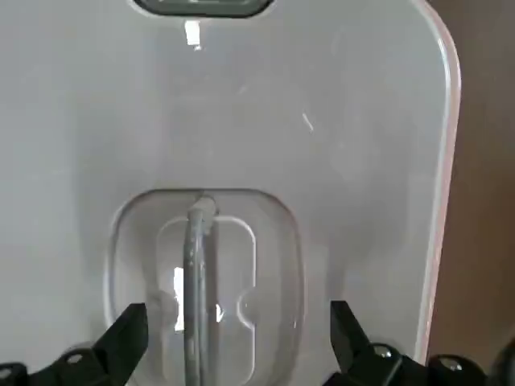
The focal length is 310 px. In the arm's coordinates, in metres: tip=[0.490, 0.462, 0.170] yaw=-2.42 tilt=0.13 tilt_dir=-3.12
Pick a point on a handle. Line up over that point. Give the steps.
Handle: pixel (195, 298)
Spot straight below the gripper: (240, 293)
Gap right in the picture ≈ -0.023 m
Gap up in the picture ≈ 0.001 m
Picture right, in the arm's axes = (cos(yaw), sin(yaw)) = (cos(-2.42), sin(-2.42)) = (-0.751, -0.661)
Picture up, in the arm's axes = (-sin(yaw), cos(yaw)) = (0.661, -0.751)
Move = gap right × picture right + gap up × picture up = -0.023 × (-0.751, -0.661) + 0.001 × (0.661, -0.751) = (0.018, 0.014) m
Target = tip + move = (0.490, 0.462) + (0.018, 0.014) = (0.508, 0.476) m
Distance to move = √(0.018² + 0.014²) = 0.023 m
Lined up before the move (within 0.02 m)? 0.023 ≥ 0.02, so no
